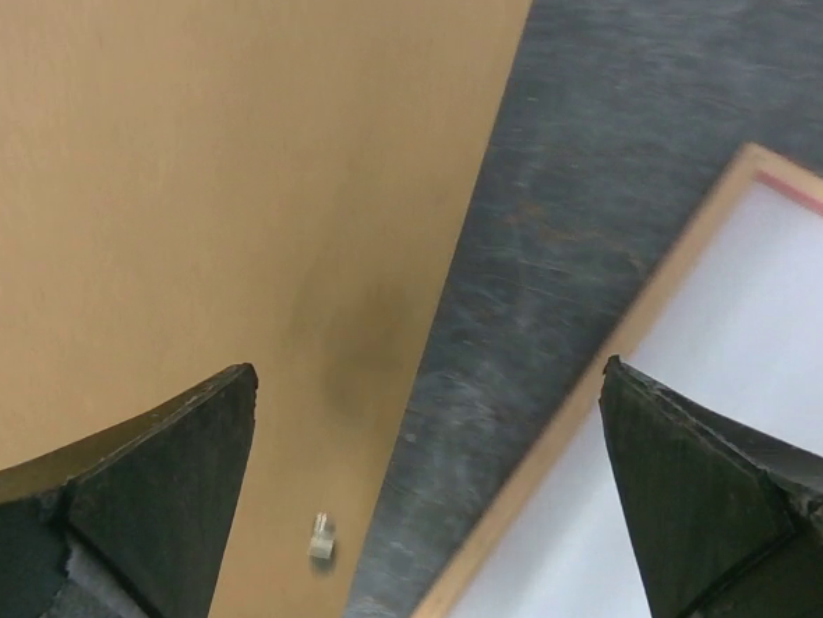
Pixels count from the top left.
> My fingers vs the board seen at (812, 318): how far apart, left to right?
Right: 24.0 centimetres
> Along the approach direction, how far must the gripper still advance to reach the board seen at (812, 318)?
15.2 centimetres
